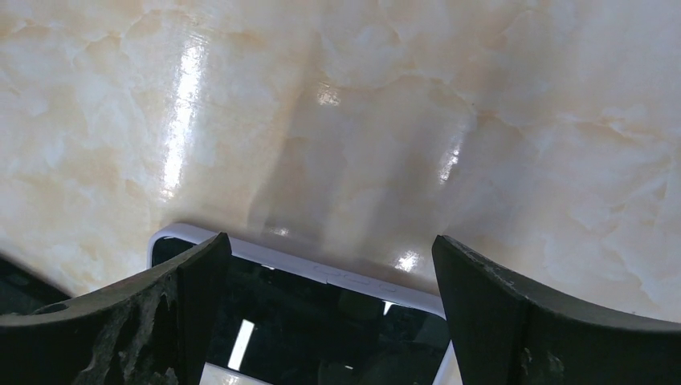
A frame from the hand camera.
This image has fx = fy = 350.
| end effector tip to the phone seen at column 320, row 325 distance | 46 millimetres |
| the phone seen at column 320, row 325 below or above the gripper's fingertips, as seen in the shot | below |
